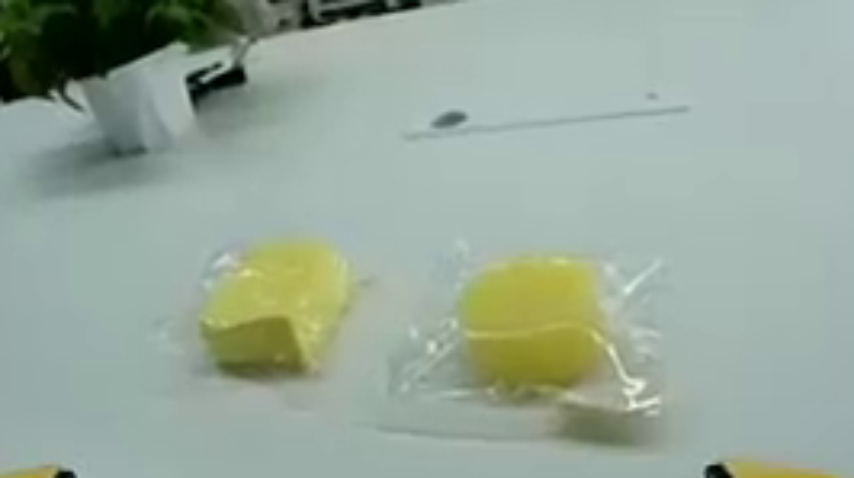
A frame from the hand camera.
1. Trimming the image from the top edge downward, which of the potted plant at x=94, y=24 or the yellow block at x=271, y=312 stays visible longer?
the yellow block
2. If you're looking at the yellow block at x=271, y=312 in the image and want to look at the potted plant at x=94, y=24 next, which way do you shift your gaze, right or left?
left
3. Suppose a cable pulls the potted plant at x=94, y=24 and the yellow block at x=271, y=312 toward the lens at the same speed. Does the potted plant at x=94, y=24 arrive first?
no
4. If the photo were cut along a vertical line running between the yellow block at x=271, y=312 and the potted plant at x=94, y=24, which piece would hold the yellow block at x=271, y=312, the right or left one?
right
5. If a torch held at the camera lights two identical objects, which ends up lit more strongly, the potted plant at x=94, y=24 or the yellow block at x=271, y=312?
the yellow block
